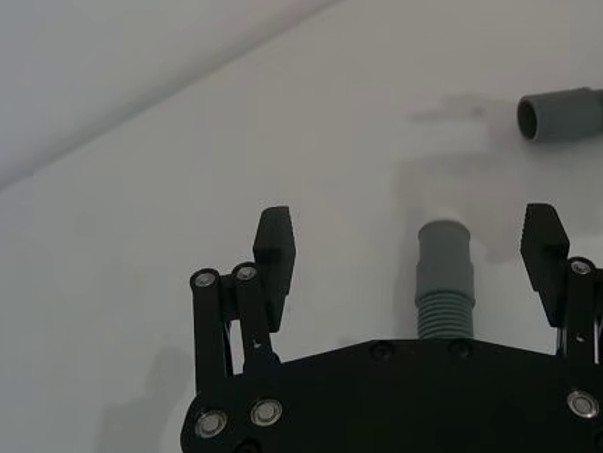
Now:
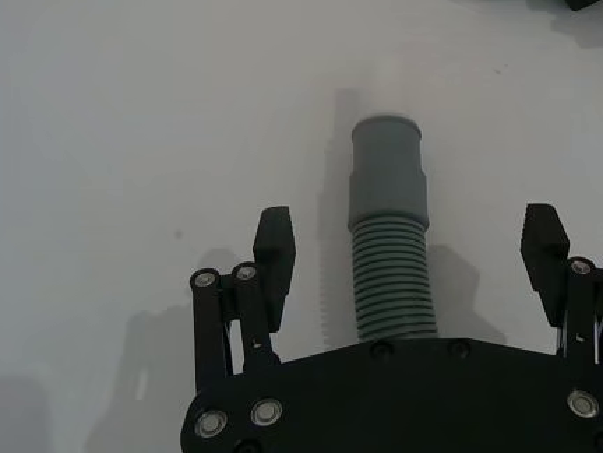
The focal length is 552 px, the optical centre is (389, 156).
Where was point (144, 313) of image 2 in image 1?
hidden
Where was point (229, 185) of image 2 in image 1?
[316, 290]
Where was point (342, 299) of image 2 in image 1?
hidden
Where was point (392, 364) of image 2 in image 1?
on the gripper
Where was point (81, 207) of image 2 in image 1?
hidden
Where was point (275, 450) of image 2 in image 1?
on the gripper
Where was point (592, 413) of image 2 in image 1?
on the gripper
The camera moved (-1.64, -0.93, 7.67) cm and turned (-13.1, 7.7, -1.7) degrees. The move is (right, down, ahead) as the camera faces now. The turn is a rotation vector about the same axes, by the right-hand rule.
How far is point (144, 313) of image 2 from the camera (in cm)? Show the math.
In image 1: hidden, so can't triangulate
Depth by eye ≈ 20.0 cm
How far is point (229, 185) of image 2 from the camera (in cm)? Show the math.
In image 1: (316, 290)
Lens distortion: small
With the camera's turn undone = (316, 290) rotated by (13.1, -7.7, 1.7) degrees = (239, 160)
Shift in y = 160 - 185 = -25 px
Pixels from centre = 160 - 156 = 4 px
Depth = (focal length · move down - pixels from centre · move ahead) / shift = (552 · (-0.93) - 4 · 7.67) / (-25) = (-513.36 - 30.68) / (-25) = -544.04 / (-25) = 21.8 cm
